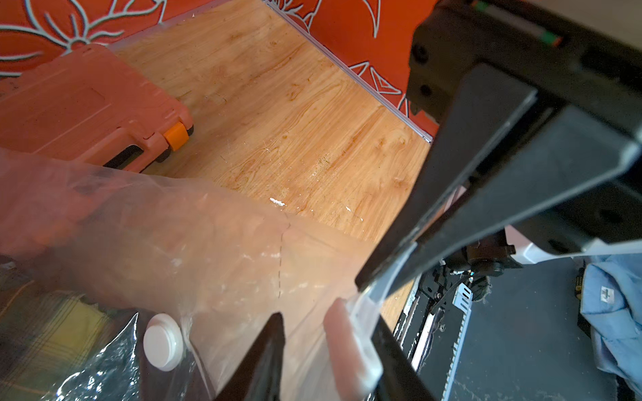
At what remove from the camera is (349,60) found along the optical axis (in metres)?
0.646

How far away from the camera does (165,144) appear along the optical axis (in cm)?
35.2

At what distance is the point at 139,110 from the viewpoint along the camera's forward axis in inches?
13.55

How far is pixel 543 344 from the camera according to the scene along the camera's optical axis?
0.475 metres

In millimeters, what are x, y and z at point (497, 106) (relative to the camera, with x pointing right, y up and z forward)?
(53, 27, 67)

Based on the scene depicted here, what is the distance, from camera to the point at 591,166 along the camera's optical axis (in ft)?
0.195

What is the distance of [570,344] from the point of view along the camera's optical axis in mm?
492

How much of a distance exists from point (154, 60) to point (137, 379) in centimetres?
49.9

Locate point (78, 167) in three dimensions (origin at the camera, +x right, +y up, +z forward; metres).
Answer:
(-0.315, 0.040, 0.298)

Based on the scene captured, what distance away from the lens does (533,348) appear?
18.31 inches

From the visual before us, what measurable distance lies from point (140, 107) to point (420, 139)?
58.7 centimetres

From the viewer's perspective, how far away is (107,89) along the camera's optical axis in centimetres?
34.0

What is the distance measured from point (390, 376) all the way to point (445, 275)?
18.10 inches

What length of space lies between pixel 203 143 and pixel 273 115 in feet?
0.492

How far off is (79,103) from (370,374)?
0.473m

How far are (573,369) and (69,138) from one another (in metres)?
0.967

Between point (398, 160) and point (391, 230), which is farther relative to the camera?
point (398, 160)

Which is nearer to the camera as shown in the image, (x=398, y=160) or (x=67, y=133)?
(x=67, y=133)

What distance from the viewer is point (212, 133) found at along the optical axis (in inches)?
16.84

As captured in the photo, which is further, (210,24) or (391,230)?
(210,24)

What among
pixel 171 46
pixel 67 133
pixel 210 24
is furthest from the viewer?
pixel 210 24

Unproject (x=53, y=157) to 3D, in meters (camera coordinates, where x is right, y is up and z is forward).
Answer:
(-0.341, 0.051, 0.291)

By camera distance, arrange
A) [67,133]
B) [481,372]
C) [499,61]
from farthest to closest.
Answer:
[481,372] > [67,133] > [499,61]
